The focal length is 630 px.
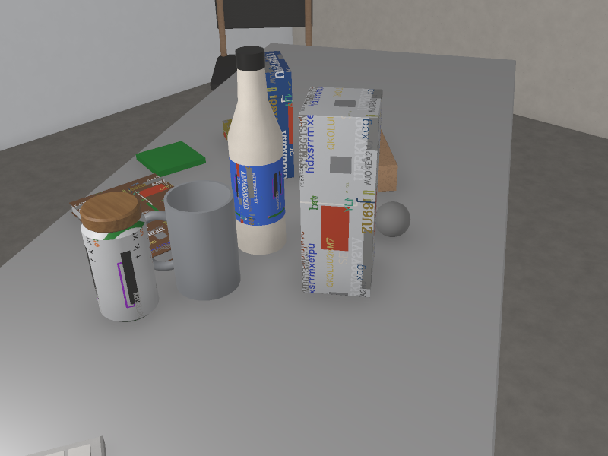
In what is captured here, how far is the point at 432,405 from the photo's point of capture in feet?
1.78

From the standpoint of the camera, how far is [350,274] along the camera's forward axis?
2.155 feet

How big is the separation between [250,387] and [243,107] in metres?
0.28

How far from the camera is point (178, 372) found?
0.58 meters

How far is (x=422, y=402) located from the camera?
21.48 inches

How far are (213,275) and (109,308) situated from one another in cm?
10.7

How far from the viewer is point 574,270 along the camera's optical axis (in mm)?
2203

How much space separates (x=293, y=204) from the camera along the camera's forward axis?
2.754 ft

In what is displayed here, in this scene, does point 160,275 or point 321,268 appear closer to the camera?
point 321,268

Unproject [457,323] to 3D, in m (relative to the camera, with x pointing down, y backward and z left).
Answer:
(0.095, -0.632, -0.153)

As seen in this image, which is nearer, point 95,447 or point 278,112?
point 95,447

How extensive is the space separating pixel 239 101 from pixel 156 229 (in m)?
0.20

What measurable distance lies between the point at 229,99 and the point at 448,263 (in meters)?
0.61

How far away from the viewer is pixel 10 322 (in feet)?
2.11

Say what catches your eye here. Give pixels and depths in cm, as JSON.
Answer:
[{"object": "bottle", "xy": [256, 159], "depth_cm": 67.6}, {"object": "jar", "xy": [119, 256], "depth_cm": 59.4}, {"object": "ball", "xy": [392, 219], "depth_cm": 74.1}, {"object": "mug", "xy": [201, 239], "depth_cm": 62.9}]

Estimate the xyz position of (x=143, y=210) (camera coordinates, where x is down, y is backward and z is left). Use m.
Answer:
(-0.022, -0.801, 0.203)

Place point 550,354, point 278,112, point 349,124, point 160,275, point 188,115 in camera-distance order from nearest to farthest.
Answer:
point 349,124 < point 160,275 < point 278,112 < point 188,115 < point 550,354

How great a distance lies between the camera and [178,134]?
104.4 centimetres
